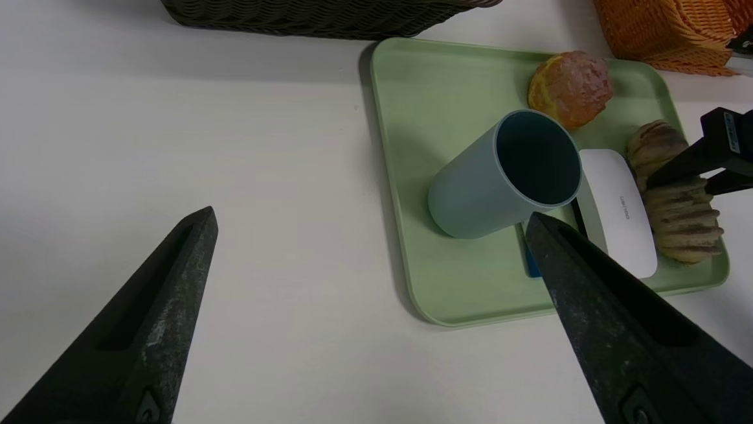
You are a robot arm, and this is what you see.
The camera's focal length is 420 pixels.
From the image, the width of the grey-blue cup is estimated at 3 inches.
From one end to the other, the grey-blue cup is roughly 4 inches.
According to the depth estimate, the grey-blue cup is 11 inches from the camera.
